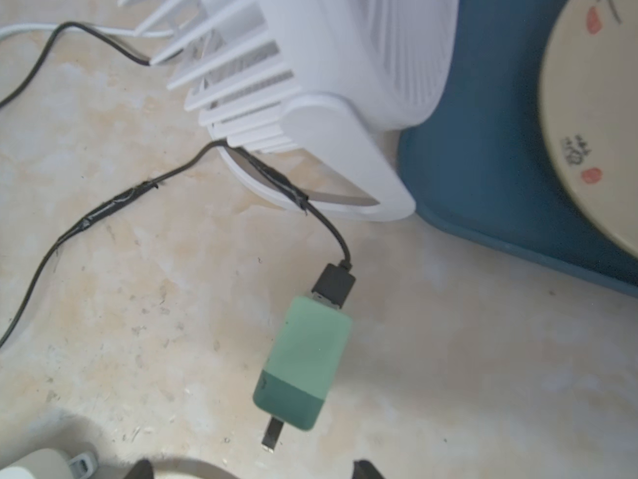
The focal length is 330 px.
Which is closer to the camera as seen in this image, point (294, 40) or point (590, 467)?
point (294, 40)

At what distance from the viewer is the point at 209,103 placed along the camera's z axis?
0.099 metres

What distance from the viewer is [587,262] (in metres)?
0.175

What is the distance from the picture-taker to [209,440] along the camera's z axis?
15.0 cm

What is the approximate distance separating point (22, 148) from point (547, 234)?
28.4 cm

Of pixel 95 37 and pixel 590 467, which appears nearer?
pixel 590 467

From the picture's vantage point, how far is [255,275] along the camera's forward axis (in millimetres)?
166

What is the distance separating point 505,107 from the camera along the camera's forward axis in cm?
18.7

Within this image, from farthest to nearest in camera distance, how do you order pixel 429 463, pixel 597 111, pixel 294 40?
pixel 597 111 > pixel 429 463 > pixel 294 40

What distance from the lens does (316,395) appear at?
0.404 feet

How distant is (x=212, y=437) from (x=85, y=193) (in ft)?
0.473

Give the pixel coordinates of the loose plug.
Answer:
[302,363]

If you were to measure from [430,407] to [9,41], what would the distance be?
1.019 feet

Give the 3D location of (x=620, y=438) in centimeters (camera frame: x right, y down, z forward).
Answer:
(12.8, 8.2, 16.5)

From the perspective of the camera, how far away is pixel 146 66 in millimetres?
184

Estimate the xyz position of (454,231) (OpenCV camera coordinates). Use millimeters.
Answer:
(61, -2, 170)

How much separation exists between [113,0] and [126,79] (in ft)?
0.164

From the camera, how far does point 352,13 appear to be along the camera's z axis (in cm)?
7.3
